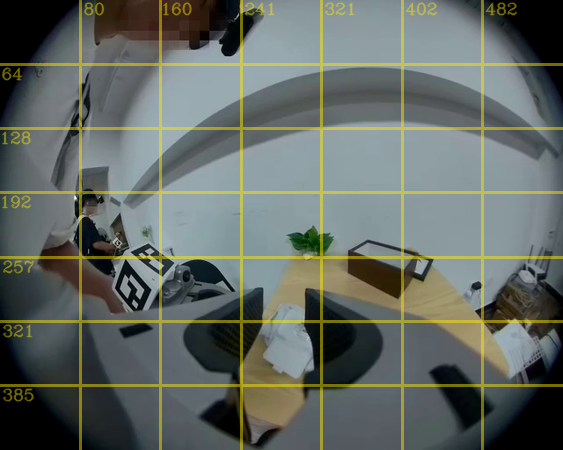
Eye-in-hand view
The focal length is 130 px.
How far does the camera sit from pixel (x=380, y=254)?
0.417 m
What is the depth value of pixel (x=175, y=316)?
0.045 m
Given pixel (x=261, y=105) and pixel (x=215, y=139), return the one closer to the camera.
pixel (x=261, y=105)
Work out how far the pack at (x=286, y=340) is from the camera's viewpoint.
0.228 m
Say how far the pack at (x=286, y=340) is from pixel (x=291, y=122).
0.788 m
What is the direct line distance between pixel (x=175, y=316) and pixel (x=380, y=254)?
0.553 m
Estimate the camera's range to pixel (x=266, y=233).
0.724 m
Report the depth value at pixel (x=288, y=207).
0.650 m
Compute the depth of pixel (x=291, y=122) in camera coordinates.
0.536 m
